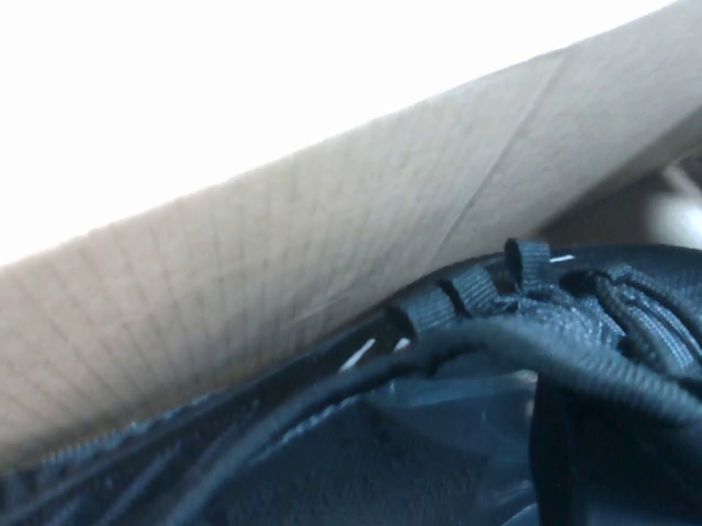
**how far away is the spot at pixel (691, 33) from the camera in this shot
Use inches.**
I'd estimate 4.9 in.

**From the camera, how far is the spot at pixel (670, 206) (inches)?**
Maybe 9.2 in.

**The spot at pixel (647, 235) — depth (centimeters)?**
Around 23.5 cm.

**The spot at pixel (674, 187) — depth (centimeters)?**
Roughly 23.3 cm from the viewpoint.

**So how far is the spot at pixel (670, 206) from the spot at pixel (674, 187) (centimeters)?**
About 0.6 cm.

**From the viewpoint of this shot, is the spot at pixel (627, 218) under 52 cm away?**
yes

